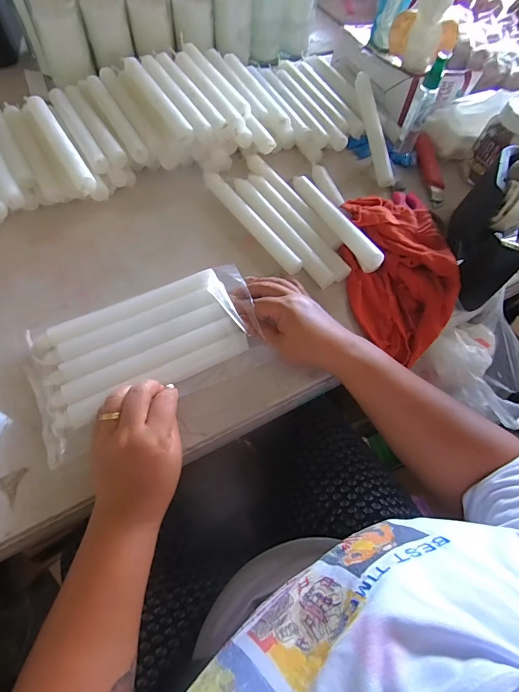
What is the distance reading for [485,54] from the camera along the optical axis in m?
0.71

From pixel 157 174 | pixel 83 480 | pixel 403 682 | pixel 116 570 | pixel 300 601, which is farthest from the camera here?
pixel 157 174

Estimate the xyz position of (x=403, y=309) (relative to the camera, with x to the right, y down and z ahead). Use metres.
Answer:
(0.172, -0.043, 0.432)

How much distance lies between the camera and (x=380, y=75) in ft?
1.98

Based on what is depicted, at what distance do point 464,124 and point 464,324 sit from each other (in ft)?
1.04

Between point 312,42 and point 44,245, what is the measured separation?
694 mm

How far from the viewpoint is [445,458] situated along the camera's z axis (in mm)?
336

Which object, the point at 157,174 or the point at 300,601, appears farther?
the point at 157,174

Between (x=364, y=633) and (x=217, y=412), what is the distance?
0.22m

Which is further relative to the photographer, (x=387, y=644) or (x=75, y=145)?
(x=75, y=145)

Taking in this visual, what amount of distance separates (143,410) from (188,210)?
0.993ft

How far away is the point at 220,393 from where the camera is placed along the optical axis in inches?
14.57

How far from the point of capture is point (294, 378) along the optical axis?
15.26 inches

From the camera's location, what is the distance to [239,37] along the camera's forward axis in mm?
641

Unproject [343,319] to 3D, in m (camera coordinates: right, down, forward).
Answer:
(0.100, -0.031, 0.429)

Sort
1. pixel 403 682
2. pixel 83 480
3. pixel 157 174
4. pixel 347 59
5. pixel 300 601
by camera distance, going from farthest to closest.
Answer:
pixel 347 59
pixel 157 174
pixel 83 480
pixel 300 601
pixel 403 682

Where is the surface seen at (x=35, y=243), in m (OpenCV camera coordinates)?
(-0.282, -0.129, 0.454)

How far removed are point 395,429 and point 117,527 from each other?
26.4cm

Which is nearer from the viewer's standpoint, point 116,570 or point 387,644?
point 387,644

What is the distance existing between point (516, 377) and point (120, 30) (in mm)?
805

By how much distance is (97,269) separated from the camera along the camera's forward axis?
43.8cm

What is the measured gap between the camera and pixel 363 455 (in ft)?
1.69

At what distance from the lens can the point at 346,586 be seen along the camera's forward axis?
227 mm
